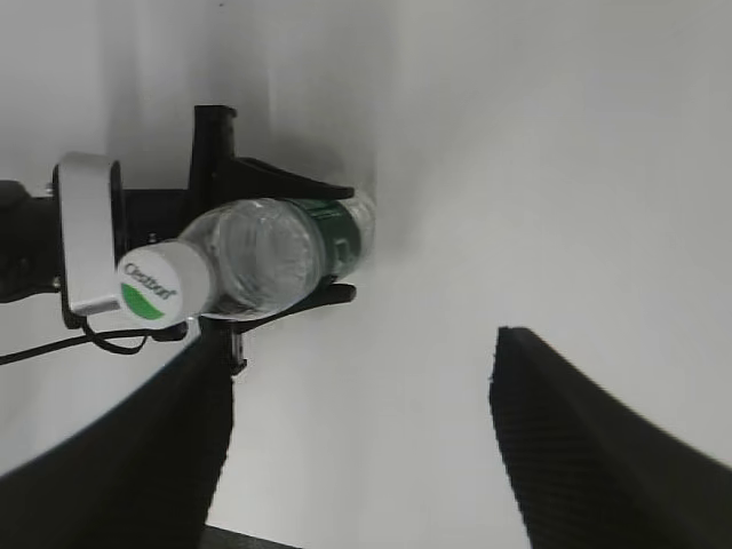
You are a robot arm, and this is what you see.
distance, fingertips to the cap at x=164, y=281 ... 13 centimeters
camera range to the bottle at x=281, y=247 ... 29 centimeters
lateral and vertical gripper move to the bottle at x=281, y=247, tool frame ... left: 4 centimeters, down: 4 centimeters
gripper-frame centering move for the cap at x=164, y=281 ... left: 8 centimeters, down: 3 centimeters
